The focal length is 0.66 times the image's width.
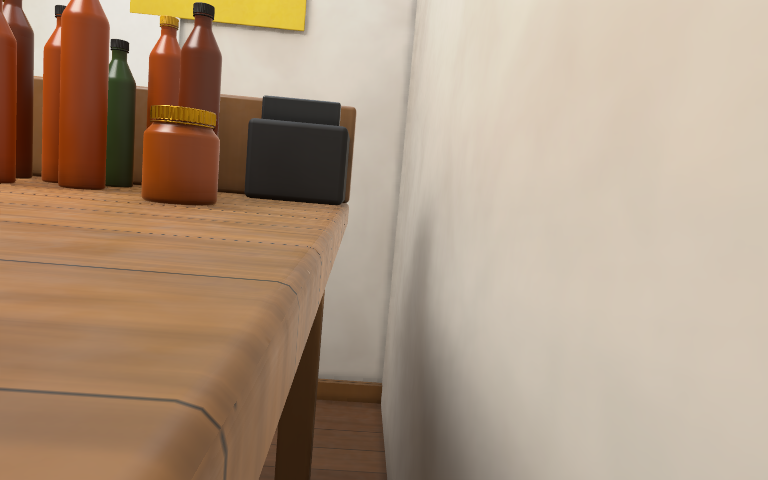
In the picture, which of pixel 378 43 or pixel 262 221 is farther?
pixel 378 43

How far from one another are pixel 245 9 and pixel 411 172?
1016 mm

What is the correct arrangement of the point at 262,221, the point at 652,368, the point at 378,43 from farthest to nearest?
1. the point at 378,43
2. the point at 262,221
3. the point at 652,368

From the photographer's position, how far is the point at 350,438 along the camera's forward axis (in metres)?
1.933

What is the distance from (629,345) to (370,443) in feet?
5.786

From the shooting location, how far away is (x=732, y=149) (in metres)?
0.230

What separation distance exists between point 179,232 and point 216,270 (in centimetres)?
16.0

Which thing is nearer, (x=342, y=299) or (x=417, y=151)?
(x=417, y=151)

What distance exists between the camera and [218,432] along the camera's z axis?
0.116m

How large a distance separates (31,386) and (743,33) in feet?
0.964

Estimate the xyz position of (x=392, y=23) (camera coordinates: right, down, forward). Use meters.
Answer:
(0.035, -0.895, 2.119)

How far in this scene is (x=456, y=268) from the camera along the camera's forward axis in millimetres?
831

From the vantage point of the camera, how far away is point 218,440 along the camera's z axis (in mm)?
115

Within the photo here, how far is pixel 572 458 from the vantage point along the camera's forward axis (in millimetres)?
362

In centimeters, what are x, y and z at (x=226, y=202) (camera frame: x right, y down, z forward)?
(-25.6, -6.1, 83.4)

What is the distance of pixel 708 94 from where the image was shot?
0.817 ft

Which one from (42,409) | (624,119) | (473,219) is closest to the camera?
(42,409)

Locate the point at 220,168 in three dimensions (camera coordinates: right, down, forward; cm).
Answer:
(-37.0, -16.2, 115.8)

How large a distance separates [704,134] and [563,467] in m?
0.252

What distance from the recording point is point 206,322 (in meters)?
0.178

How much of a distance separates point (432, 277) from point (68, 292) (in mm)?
907

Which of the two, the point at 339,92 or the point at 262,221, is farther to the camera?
the point at 339,92

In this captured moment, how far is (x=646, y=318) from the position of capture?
0.285 metres
